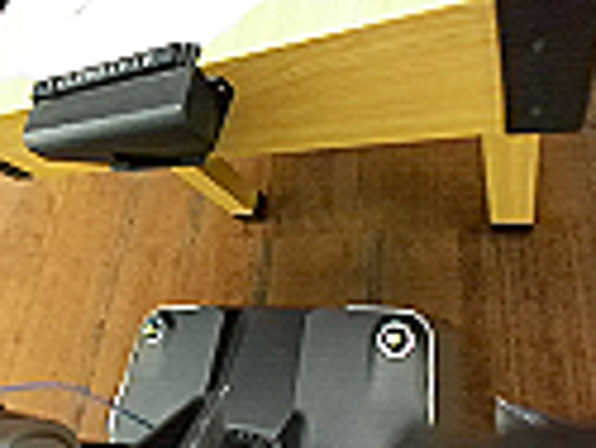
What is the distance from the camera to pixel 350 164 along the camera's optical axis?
1.190 meters

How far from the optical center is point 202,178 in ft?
3.387

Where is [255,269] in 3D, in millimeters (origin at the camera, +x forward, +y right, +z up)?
(1209, -120, -127)

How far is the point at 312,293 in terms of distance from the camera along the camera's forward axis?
1.098 meters

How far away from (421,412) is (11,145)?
2.286ft

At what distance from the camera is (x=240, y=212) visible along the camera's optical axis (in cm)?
119.8

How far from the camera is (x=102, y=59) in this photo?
0.432 meters

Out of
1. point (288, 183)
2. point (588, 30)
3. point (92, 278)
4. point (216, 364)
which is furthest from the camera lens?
point (92, 278)

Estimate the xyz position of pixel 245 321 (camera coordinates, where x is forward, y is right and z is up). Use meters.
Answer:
(0.876, -0.106, -0.199)

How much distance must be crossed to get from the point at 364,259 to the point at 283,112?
72.0cm

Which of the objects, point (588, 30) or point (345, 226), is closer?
point (588, 30)

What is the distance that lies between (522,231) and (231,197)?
0.684 m

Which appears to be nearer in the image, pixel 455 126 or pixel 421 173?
pixel 455 126

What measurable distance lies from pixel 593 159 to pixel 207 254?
1.014 meters

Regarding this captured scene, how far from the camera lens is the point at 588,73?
0.899 feet

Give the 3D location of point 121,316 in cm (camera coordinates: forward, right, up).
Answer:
(139.8, -57.1, -30.2)

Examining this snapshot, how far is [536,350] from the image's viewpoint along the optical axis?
0.834 m

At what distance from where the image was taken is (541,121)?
33.1cm

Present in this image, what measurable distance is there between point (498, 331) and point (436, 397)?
12.67 inches

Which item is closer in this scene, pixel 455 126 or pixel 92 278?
pixel 455 126

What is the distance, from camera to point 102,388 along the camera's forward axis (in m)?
1.324

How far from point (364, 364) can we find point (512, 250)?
1.474ft

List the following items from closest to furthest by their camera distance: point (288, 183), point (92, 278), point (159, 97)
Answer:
point (159, 97), point (288, 183), point (92, 278)
